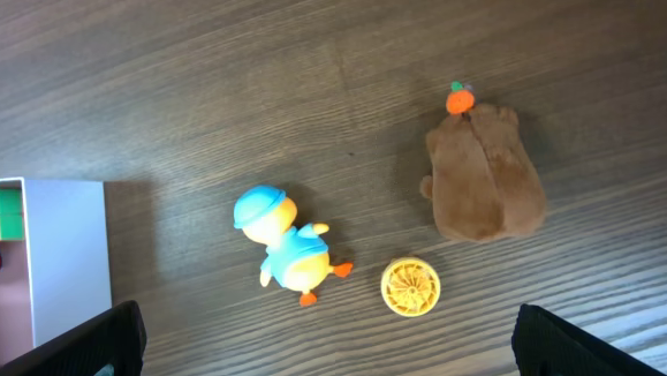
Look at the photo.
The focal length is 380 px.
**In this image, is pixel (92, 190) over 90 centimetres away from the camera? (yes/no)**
no

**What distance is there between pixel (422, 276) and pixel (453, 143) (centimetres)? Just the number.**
11.9

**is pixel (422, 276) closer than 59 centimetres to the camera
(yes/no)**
yes

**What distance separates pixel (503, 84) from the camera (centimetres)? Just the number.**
34.8

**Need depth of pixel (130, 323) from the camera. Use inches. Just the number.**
3.5

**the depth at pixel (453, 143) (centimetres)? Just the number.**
28.9

